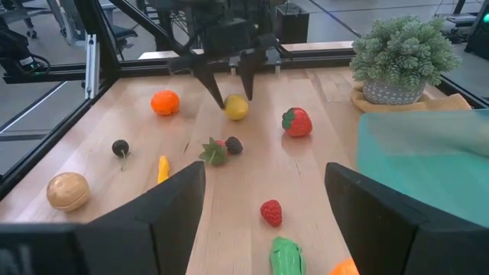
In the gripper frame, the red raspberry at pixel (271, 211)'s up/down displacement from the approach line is 11.6 cm down.
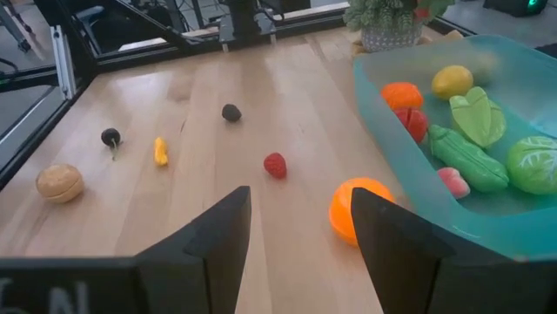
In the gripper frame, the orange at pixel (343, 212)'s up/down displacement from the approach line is 6.8 cm down.
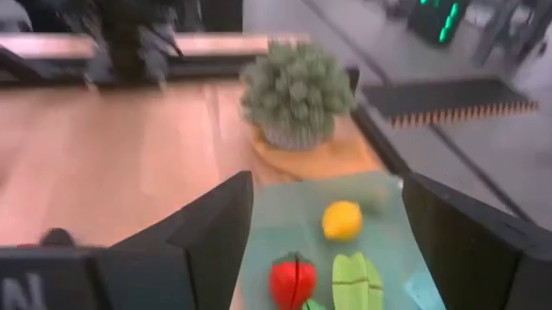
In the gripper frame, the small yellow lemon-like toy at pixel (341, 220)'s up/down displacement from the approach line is 14.4 cm down.
